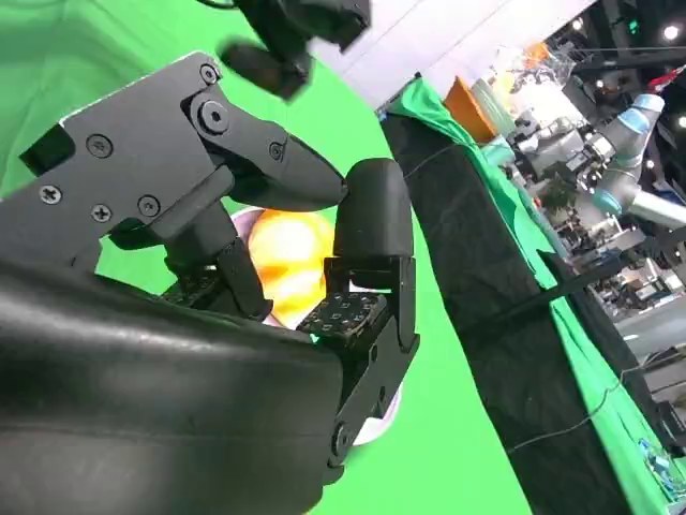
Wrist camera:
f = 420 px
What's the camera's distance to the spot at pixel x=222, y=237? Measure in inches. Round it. Approximately 5 inches.
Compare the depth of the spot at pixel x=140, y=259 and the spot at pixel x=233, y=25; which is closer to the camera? The spot at pixel x=140, y=259 is in front.
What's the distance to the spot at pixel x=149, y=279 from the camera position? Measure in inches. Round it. Roughly 10 inches.
